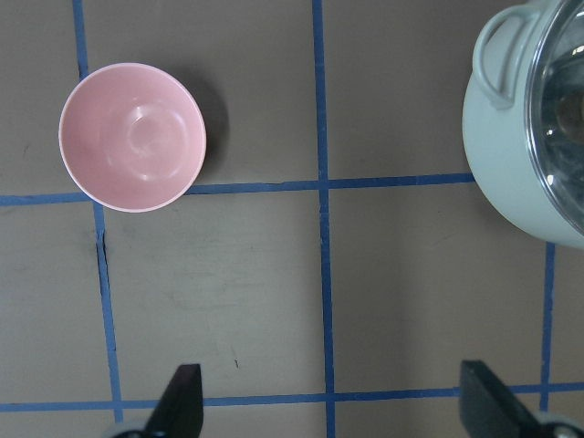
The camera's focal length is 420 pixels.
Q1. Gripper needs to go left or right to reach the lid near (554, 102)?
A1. I'd say right.

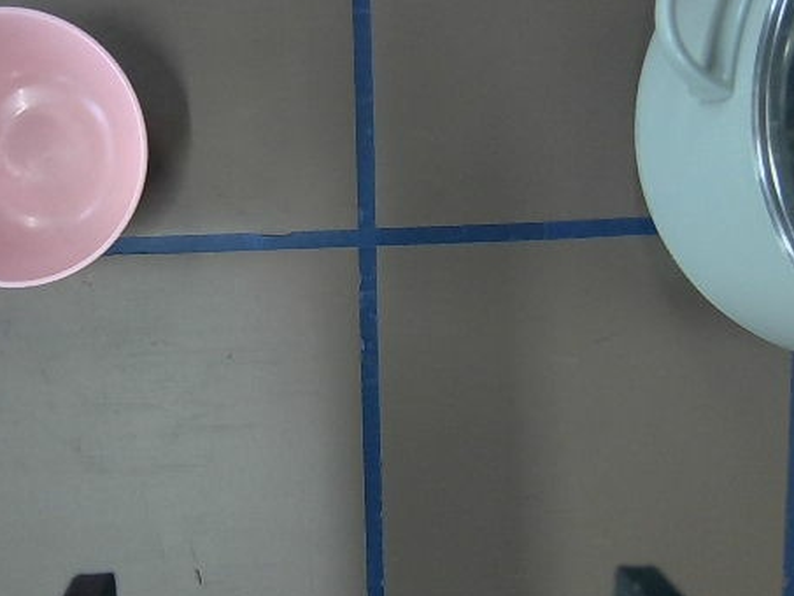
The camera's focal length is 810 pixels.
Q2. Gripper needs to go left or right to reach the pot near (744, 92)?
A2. I'd say right.

